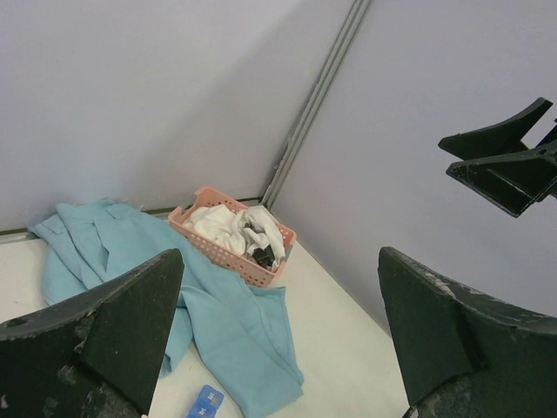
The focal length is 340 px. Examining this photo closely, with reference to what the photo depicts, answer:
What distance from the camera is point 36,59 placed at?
0.538m

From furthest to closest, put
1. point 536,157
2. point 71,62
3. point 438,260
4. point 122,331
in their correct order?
point 438,260 > point 71,62 > point 536,157 > point 122,331

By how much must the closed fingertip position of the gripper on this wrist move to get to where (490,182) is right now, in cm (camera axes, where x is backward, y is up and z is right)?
(-19.1, 4.6, 21.1)

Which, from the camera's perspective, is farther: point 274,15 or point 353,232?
point 353,232

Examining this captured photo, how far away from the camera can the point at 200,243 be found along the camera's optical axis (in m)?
0.787

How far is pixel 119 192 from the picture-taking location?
822 millimetres

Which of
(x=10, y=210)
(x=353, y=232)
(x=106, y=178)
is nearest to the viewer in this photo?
(x=10, y=210)

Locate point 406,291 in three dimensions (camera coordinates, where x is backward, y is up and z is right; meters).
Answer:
(-0.113, -0.028, 0.041)

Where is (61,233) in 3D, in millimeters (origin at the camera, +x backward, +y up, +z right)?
(-681, -51, -450)

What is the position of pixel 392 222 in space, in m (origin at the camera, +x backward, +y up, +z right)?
(-0.919, -0.038, 0.293)

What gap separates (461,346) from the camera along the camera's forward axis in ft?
0.257

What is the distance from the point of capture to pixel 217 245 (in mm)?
777

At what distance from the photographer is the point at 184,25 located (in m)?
0.659

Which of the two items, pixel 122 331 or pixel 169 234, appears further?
pixel 169 234

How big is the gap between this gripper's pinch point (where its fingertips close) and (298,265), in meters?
0.837

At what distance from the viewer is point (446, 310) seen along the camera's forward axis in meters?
0.085

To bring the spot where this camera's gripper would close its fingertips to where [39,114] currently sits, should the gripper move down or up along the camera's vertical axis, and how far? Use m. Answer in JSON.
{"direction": "up", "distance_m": 0.185}

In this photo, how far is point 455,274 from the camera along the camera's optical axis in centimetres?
82.6

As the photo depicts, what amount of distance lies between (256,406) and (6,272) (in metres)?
0.509

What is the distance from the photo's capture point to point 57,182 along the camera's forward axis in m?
0.699

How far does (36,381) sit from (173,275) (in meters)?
0.074

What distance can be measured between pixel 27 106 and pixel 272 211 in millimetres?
775

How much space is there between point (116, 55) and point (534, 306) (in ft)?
3.238

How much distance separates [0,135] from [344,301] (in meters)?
0.834

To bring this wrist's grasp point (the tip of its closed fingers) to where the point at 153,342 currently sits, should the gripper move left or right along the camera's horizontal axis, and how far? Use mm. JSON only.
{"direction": "left", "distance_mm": 42}

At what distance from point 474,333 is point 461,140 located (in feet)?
1.325

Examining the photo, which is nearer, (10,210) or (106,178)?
(10,210)
